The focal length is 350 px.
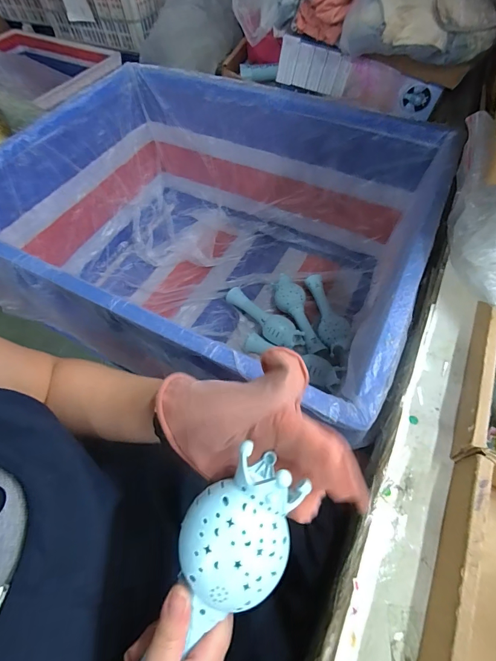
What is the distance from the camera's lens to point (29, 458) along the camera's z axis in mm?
250

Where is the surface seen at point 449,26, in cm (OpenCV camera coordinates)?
(31.7, -48.4, 49.2)

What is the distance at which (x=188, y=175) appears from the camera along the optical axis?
1.014 meters

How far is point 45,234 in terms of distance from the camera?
31.96 inches

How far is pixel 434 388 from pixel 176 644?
1.107 feet

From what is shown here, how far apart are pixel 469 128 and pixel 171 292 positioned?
2.407 feet

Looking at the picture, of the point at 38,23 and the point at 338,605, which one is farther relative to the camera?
the point at 38,23

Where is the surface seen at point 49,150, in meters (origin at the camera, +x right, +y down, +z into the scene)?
(-0.431, -0.401, 0.717)

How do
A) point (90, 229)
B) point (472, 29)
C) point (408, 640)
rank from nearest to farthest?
1. point (408, 640)
2. point (472, 29)
3. point (90, 229)

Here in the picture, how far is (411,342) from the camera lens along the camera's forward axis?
0.439 m

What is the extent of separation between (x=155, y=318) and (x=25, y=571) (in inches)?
10.60

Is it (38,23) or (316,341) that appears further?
(38,23)

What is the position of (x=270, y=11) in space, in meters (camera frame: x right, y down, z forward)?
(0.044, -0.639, 0.620)

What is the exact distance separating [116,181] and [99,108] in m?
0.184

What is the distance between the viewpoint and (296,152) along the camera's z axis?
2.551 feet

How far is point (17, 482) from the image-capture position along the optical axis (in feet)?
0.799

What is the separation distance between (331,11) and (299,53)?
0.311 ft

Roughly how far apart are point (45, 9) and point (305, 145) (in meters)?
1.658

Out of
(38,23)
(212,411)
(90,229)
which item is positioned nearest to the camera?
(212,411)

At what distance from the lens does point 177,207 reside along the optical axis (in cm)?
108.8

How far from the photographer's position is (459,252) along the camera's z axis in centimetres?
42.6

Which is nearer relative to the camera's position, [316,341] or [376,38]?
[376,38]

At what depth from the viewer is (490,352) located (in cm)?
36.1
